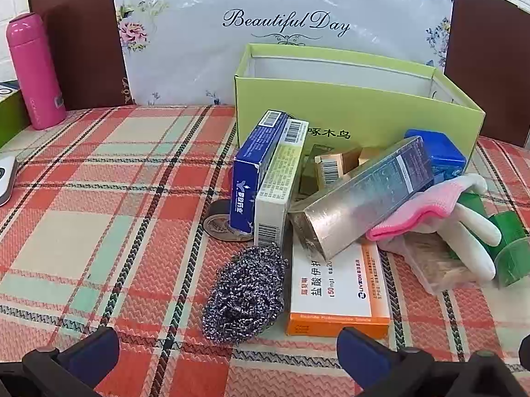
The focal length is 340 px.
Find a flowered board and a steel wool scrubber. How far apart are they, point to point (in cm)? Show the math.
Flowered board: pixel (277, 16), depth ≈ 37.7 cm
Steel wool scrubber: pixel (247, 294), depth ≈ 20.0 cm
Difference across the image ≈ 33.8 cm
Depth difference = 37.7 − 20.0 = 17.7 cm
Straight-line distance = √(difference across the image² + depth difference²) = √(33.8² + 17.7²) = 38.2 cm
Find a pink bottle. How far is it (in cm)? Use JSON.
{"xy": [37, 70], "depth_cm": 41.1}
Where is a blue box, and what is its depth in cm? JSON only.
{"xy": [254, 170], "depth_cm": 20.7}
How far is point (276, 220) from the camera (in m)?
0.222
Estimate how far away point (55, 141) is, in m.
0.414
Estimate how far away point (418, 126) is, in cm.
30.2
